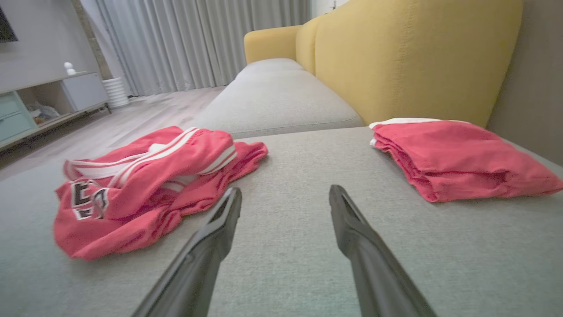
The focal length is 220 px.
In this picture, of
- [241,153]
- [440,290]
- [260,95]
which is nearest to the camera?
[440,290]

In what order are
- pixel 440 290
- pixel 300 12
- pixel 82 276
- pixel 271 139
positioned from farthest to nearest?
pixel 300 12
pixel 271 139
pixel 82 276
pixel 440 290

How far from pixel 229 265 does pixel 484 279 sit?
8.15 inches

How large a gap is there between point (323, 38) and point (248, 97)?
2.314 ft

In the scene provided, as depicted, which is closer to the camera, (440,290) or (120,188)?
(440,290)

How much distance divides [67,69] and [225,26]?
204.0 cm

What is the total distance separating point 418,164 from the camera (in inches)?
9.39

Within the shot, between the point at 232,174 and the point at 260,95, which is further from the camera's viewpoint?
the point at 260,95

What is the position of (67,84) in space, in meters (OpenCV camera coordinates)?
(-2.136, -0.911, 2.051)

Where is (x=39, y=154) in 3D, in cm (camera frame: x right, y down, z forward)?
(-199.8, -18.0, 168.8)

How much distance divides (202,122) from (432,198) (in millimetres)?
637

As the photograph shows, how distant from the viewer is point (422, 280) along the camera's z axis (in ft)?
0.553

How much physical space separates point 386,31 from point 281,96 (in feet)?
1.244

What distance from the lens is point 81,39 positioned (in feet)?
8.455

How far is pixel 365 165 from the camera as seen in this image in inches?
11.79

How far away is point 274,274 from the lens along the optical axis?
183 mm

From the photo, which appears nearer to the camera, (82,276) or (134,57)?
(82,276)

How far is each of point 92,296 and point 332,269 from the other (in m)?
0.208

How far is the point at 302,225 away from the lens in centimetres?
21.9

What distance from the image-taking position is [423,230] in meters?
0.204

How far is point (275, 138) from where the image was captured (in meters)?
0.432

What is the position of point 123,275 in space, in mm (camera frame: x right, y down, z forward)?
(-145, 90, 193)

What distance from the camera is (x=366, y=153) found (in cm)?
33.0
